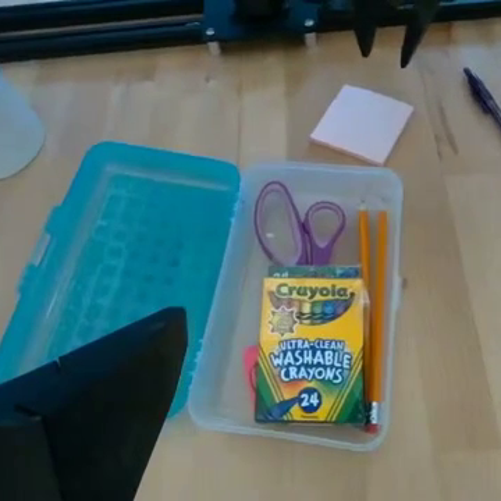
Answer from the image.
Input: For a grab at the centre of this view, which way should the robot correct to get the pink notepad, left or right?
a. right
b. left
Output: a.
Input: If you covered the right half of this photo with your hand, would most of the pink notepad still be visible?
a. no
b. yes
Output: a.
